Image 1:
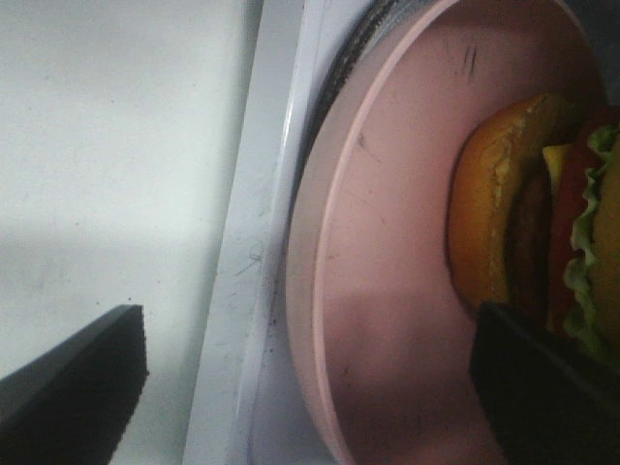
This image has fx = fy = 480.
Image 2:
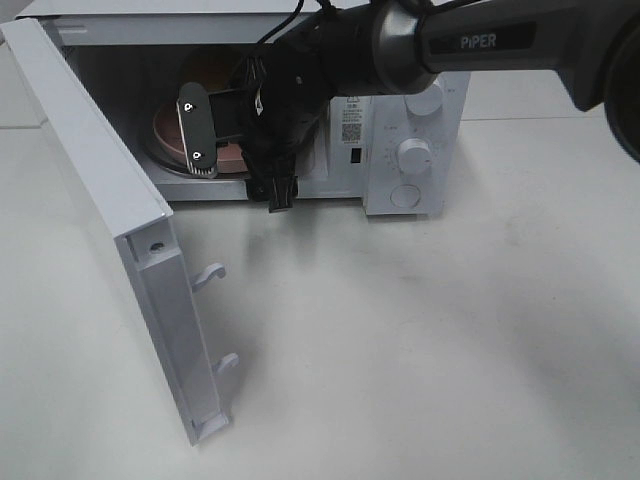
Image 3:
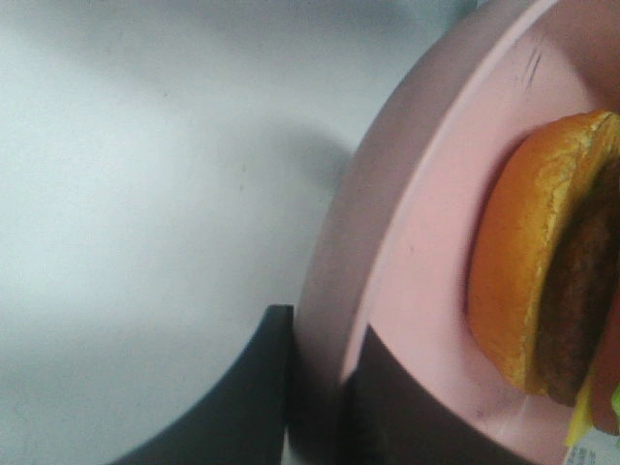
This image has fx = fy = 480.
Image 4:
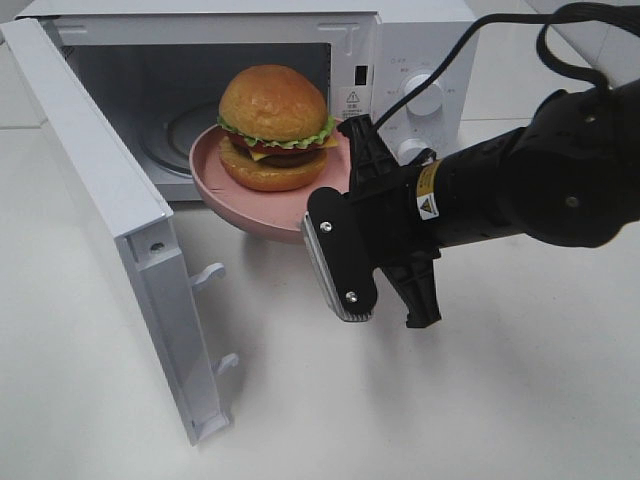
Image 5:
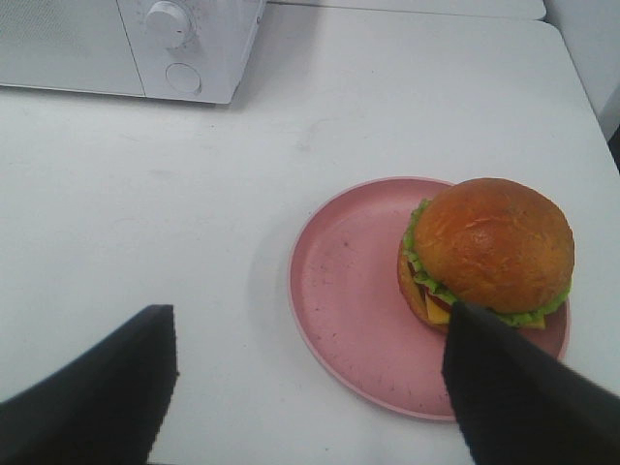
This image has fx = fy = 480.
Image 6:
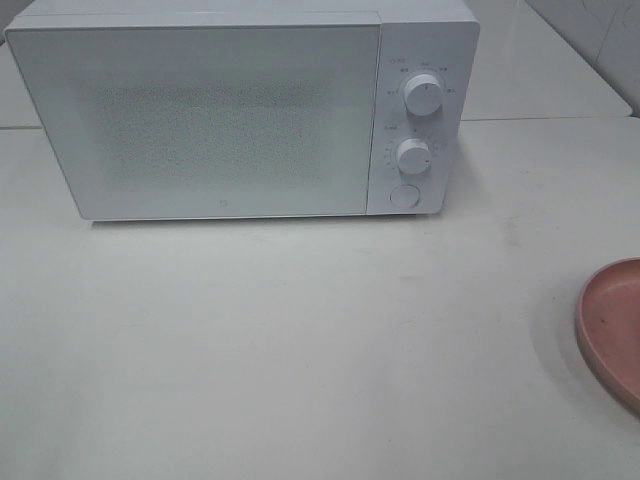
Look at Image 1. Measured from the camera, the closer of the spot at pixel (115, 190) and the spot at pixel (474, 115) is the spot at pixel (115, 190).
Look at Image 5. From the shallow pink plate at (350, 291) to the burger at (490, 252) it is 0.13 m.
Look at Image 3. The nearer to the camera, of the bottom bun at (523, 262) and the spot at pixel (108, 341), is the bottom bun at (523, 262).
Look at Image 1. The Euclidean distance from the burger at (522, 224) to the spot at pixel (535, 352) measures 0.10 m.
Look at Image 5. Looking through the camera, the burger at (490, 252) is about 0.29 m away.
